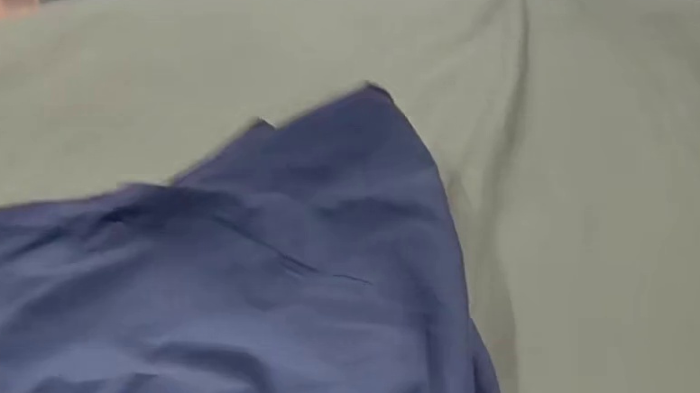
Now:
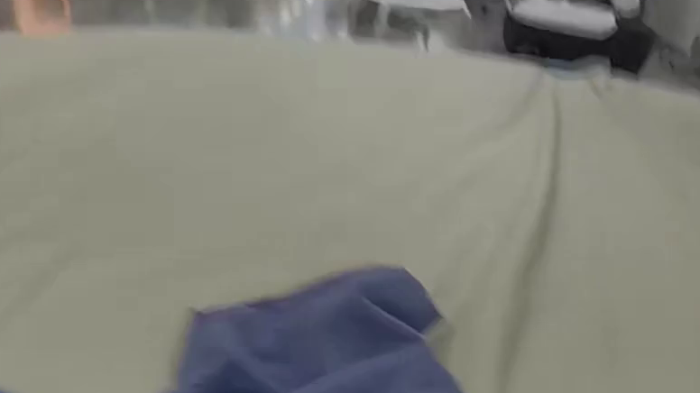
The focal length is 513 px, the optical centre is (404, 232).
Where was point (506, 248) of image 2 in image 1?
[477, 146]
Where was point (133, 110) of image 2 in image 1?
[105, 70]
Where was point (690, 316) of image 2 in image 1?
[667, 196]
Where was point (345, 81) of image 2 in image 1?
[311, 10]
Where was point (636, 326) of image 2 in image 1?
[612, 209]
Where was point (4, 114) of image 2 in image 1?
out of view
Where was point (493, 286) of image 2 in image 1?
[466, 182]
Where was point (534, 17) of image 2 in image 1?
out of view
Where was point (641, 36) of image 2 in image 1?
out of view
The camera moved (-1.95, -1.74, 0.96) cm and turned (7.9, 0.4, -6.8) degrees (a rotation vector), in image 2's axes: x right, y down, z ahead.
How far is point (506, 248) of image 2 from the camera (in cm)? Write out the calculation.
Same point in image 1: (477, 146)
Lens distortion: small
With the camera's turn undone = (477, 146) rotated by (-7.9, -0.4, 6.8) degrees = (478, 226)
Shift in x = 478 - 506 = -28 px
Pixels from centre = 478 - 404 = 74 px
Depth = (focal length * move right - pixels from centre * move ahead) / shift = (513 * (-1.95) - 74 * 0.96) / (-28) = (-1000.35 - 71.04) / (-28) = -1071.39 / (-28) = 38.3 cm
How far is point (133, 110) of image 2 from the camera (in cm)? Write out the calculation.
Same point in image 1: (105, 70)
Lens distortion: too large to triangulate
Estimated depth ~ 51.9 cm
